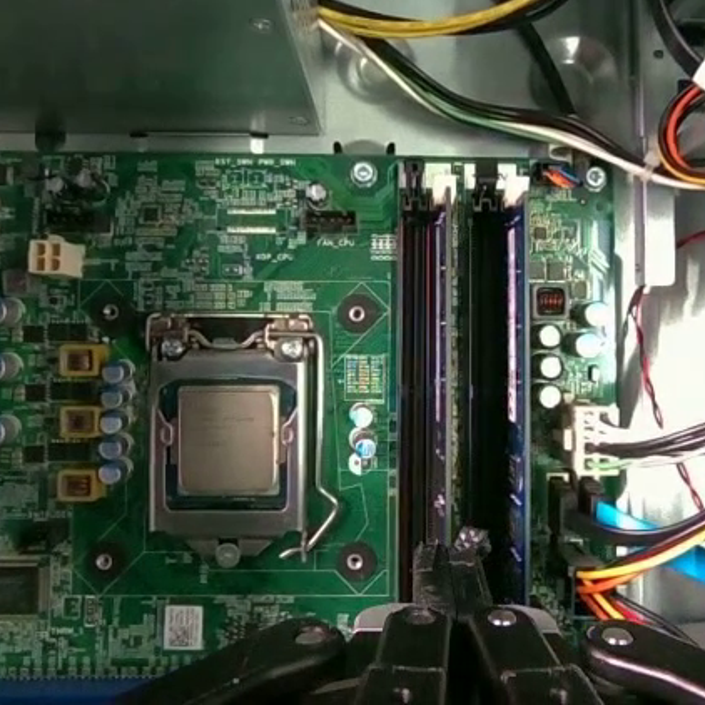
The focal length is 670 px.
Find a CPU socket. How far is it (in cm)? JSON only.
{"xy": [236, 425], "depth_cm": 19.5}
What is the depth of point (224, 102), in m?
0.187
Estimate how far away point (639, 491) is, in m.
0.212
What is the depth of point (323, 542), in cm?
20.0
